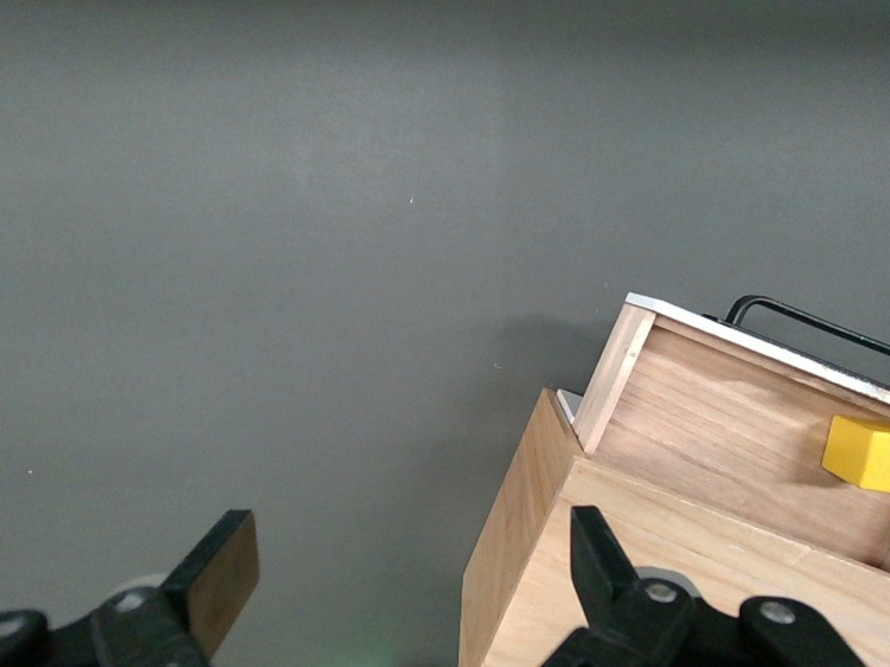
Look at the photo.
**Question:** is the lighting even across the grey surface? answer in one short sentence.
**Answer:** no, it's darker along the top and there are soft shadows near the wooden piece.

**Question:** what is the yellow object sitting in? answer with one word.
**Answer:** drawer

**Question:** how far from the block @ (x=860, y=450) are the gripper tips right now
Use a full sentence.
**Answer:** The straight-line distance between the gripper tips and the block @ (x=860, y=450) is 45 cm.

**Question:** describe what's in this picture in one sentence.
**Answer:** a black two-fingered gripper hovers near a light wooden cabinet with an open drawer holding a yellow block, all on a plain grey surface.

